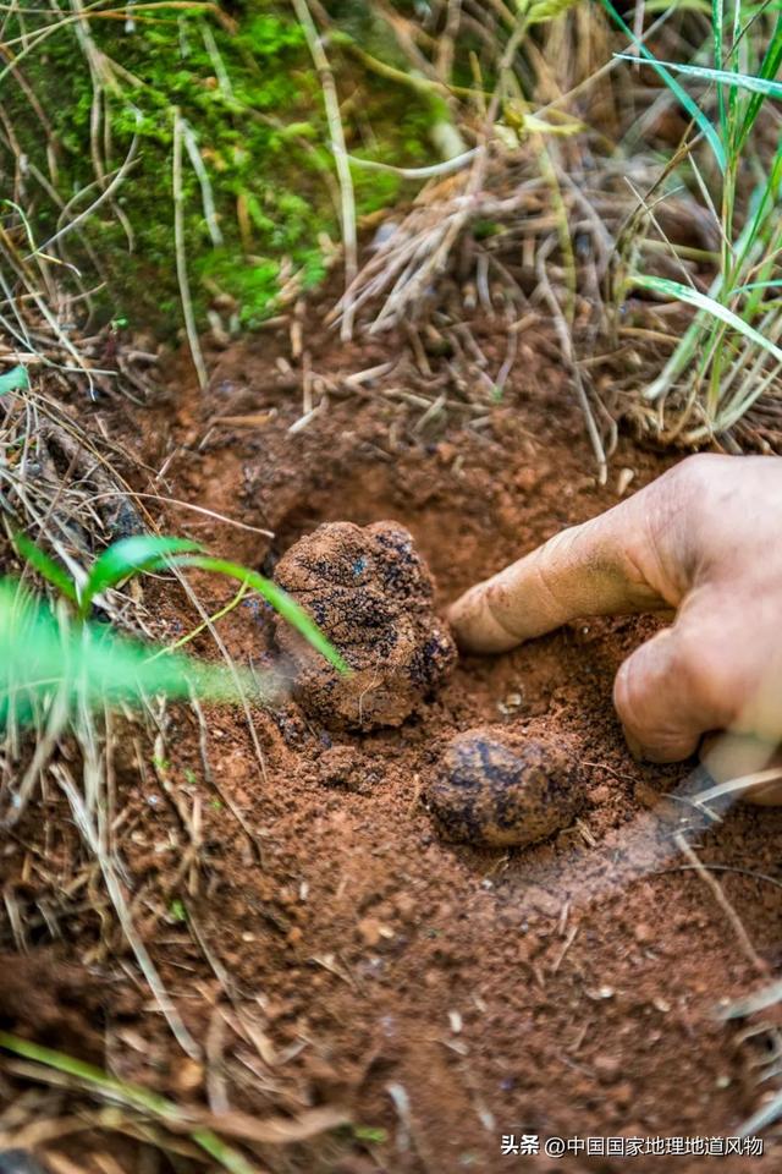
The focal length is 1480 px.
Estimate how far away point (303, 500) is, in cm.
39.5
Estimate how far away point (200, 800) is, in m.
0.325
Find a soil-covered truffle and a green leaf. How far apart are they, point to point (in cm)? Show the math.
Soil-covered truffle: at (365, 625), depth: about 36.4 cm
Green leaf: at (275, 602), depth: about 29.5 cm
Gap across the image: about 1.8 cm
Depth gap = 36.4 - 29.5 = 6.9 cm
Distance = sqrt(gap across the image^2 + depth gap^2) = sqrt(1.8^2 + 6.9^2) = 7.1 cm
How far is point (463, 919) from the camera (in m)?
0.325
